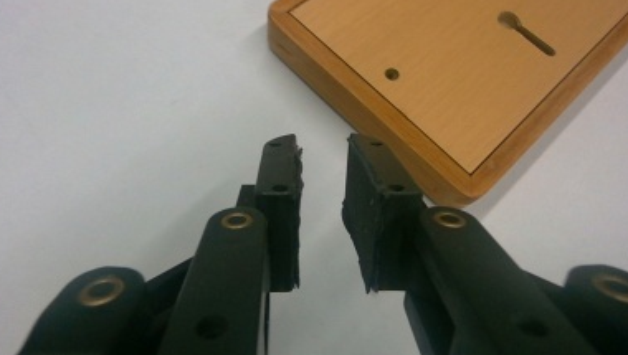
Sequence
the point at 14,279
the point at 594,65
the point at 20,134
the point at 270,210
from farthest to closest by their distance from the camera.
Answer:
the point at 594,65 > the point at 20,134 > the point at 14,279 > the point at 270,210

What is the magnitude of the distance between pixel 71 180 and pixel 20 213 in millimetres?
22

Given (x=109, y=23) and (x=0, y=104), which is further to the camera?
(x=109, y=23)

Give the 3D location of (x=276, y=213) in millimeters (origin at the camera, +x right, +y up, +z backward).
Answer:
(-8, -8, -81)

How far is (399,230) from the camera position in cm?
7.9

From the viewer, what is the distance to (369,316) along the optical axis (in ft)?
0.455

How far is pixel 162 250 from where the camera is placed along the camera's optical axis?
0.462ft

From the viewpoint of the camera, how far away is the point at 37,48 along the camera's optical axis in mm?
170

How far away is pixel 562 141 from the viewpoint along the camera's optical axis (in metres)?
0.178

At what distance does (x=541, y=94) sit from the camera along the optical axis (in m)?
0.167

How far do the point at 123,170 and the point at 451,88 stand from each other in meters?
0.149

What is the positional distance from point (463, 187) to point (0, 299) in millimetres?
181

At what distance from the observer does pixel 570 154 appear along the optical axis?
0.175 m

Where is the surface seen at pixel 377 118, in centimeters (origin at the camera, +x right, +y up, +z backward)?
(2.7, 2.5, -15.5)

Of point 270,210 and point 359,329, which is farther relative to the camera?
point 359,329

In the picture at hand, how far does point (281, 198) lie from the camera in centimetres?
8.0

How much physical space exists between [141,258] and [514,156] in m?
0.160

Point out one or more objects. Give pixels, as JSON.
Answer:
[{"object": "board", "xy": [445, 75]}]
